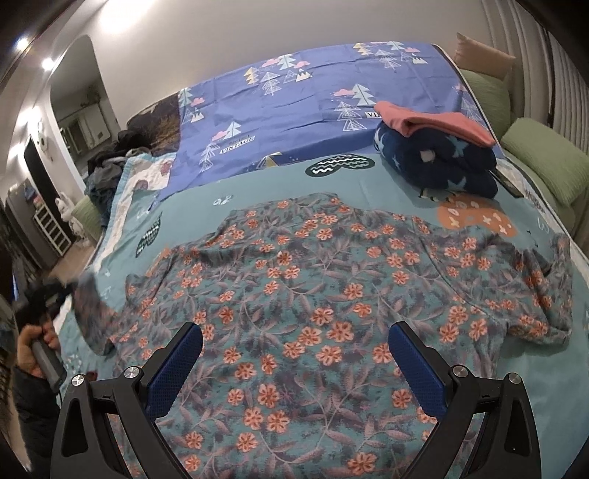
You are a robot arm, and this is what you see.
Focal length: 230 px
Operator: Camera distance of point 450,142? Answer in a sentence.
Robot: I'd estimate 25.8 cm.
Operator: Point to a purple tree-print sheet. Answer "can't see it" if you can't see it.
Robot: 313,92
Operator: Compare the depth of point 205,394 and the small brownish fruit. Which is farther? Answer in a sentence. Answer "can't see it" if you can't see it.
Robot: can't see it
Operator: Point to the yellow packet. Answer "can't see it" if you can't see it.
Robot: can't see it
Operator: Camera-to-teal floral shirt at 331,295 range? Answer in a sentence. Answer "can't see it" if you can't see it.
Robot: That's 22.0 cm.
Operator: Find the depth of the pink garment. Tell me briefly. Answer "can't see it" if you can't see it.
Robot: Estimated at 24.9 cm.
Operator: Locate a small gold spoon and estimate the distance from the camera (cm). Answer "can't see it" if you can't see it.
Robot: can't see it
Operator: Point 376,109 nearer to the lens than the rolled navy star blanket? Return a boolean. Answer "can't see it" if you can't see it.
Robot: False
